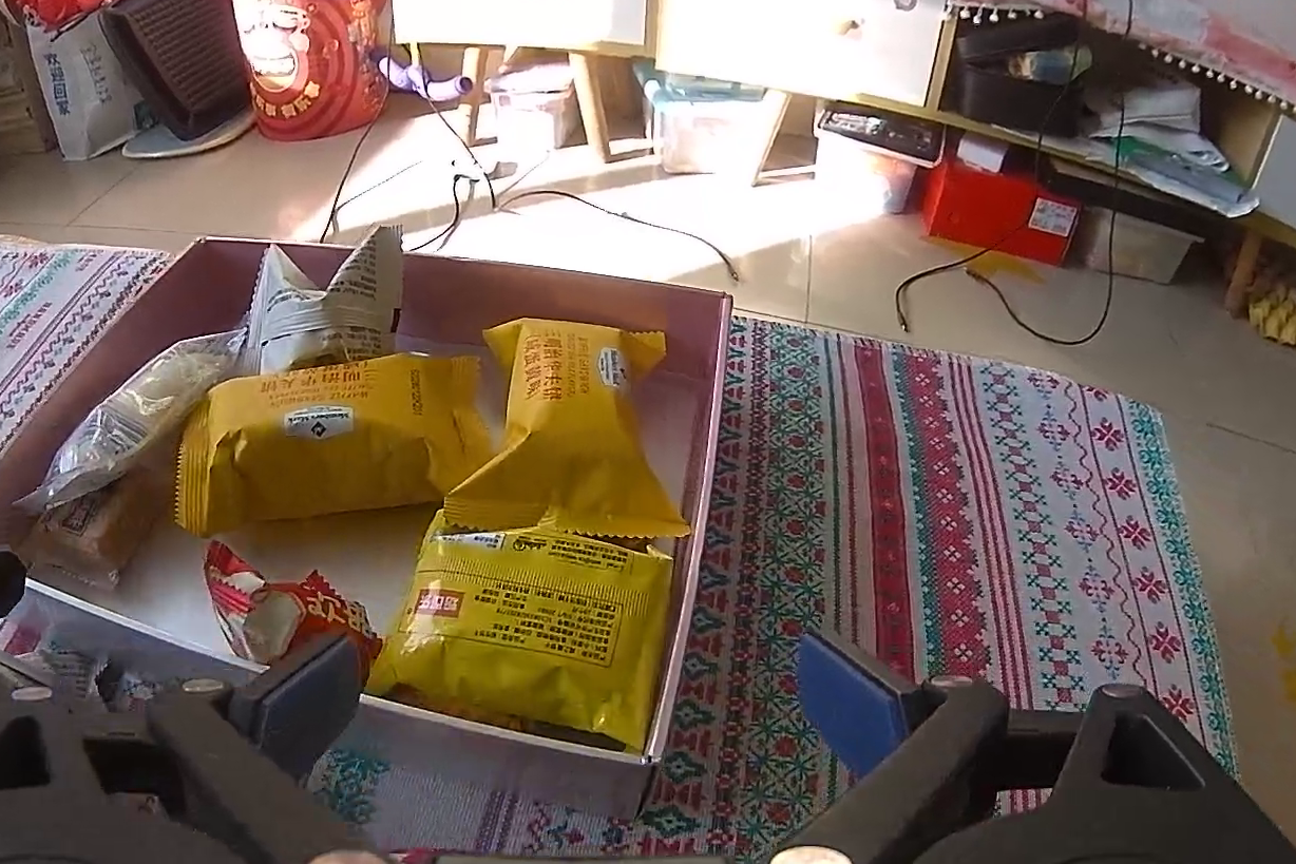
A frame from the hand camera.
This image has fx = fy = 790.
Input: If pixel rows were numbered from the bottom of the photo upward, which of the small yellow packet at 539,625 or the yellow pack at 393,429 would sit on a higher-numbered row?
Output: the yellow pack
Input: Which side edge, left or right, would the yellow pack leave the frame through if it took the longest horizontal path out?
Output: right
